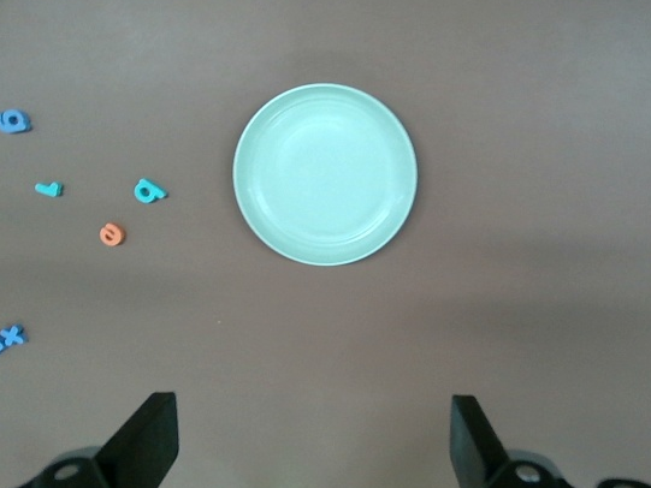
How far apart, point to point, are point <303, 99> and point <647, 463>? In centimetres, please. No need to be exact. 63 centimeters
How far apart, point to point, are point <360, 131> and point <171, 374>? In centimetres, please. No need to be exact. 39 centimeters
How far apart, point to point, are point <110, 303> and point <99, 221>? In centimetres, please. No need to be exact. 10 centimeters
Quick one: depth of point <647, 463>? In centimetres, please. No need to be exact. 58 centimeters
